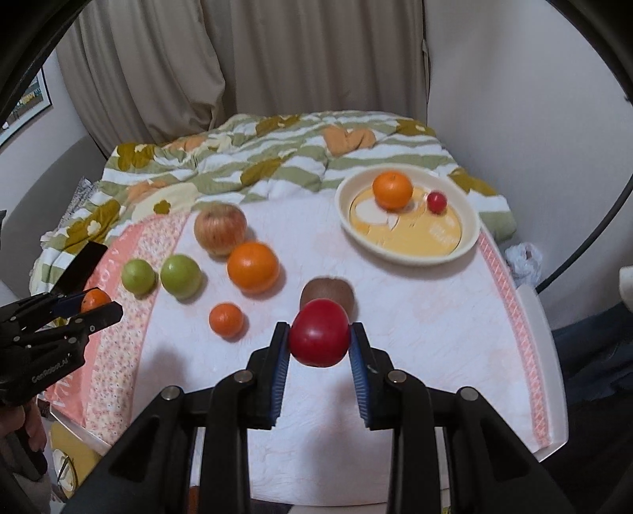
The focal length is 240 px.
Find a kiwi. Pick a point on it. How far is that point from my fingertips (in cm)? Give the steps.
Where the fingertips would meet: at (319, 337), depth ≈ 12.9 cm
Kiwi: at (337, 290), depth ≈ 22.5 cm
Ahead = object depth - fingertip depth = 22.5 - 12.9 = 9.6 cm
Right of the fingertips ≈ 1.8 cm
Down from the fingertips ≈ -1.8 cm
Straight-line distance = √(ahead² + right² + down²) = √(9.6² + 1.8² + (-1.8)²) = 9.9 cm
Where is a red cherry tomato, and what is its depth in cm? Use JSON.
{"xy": [319, 331], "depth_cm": 10.8}
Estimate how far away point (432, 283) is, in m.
0.262
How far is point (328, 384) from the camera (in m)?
0.209
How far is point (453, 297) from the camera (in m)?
0.248
